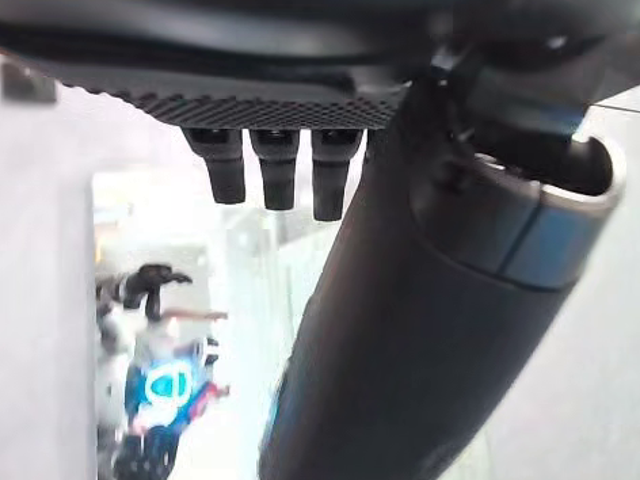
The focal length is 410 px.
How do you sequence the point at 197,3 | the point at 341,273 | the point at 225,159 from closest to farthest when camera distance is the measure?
the point at 197,3, the point at 341,273, the point at 225,159

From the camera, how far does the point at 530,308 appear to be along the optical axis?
2.50 inches

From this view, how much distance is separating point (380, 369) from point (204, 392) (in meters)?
0.55

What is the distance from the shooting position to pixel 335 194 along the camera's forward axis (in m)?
0.16

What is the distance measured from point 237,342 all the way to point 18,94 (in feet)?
1.45

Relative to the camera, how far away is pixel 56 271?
52.3 centimetres

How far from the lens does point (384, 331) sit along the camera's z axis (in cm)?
6.9

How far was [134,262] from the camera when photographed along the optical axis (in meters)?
0.56

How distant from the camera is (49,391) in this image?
1.627ft

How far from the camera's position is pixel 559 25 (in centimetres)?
4.9

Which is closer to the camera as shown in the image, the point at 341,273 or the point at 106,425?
the point at 341,273

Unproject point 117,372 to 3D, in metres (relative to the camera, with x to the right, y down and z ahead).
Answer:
(-0.258, 0.169, 0.526)

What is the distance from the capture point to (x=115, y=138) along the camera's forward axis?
0.58 metres

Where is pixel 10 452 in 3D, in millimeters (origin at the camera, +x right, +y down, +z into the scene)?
(-354, 243, 471)

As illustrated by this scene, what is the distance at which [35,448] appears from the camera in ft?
1.58

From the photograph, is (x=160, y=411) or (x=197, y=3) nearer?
(x=197, y=3)

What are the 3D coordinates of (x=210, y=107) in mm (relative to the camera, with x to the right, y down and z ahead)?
(-22, -26, 83)

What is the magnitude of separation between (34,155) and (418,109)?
625mm

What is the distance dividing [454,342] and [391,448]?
0.03m

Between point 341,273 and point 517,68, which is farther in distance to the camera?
point 341,273

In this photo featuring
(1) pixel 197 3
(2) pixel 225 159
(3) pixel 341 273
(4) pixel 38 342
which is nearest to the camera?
(1) pixel 197 3

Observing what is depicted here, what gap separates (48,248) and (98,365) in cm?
16.1

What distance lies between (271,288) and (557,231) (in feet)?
1.93
